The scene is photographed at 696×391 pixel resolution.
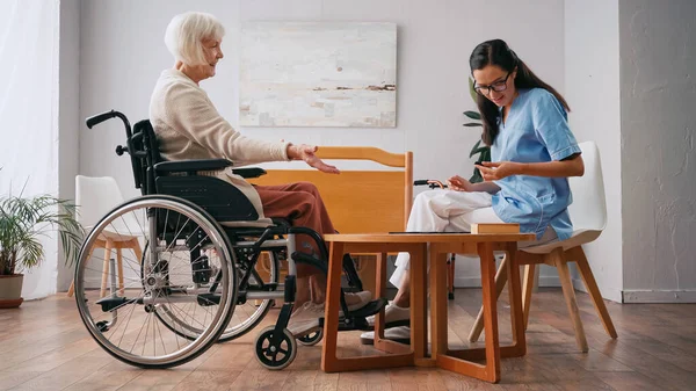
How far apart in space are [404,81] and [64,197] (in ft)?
7.90

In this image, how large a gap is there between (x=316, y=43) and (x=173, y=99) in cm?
302

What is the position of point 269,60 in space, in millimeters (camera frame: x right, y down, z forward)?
(-537, -923, 5062)

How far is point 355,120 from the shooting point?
503cm

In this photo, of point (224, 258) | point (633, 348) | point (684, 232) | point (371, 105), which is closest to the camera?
point (224, 258)

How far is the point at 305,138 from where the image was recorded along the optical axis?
505cm

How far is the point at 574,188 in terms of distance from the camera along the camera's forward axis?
2.74 metres

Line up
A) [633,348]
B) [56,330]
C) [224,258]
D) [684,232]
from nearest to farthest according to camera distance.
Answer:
[224,258], [633,348], [56,330], [684,232]

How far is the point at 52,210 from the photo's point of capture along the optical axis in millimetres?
4605

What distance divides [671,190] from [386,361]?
8.33 feet

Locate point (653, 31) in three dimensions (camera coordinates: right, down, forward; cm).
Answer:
(167, -89, 404)

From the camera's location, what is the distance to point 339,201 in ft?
12.3

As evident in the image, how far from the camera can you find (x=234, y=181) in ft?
7.11

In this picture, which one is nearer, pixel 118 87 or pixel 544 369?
pixel 544 369

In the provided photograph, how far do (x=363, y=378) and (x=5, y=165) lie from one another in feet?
10.0

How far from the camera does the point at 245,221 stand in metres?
2.05

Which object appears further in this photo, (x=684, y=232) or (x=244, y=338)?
(x=684, y=232)

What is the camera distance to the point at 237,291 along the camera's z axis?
197 cm

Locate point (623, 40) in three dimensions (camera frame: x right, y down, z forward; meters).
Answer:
(1.51, -0.85, 4.05)

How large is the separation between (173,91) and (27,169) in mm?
2563

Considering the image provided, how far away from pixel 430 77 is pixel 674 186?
1801 mm

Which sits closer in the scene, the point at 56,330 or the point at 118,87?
the point at 56,330

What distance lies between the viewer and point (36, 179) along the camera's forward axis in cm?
442
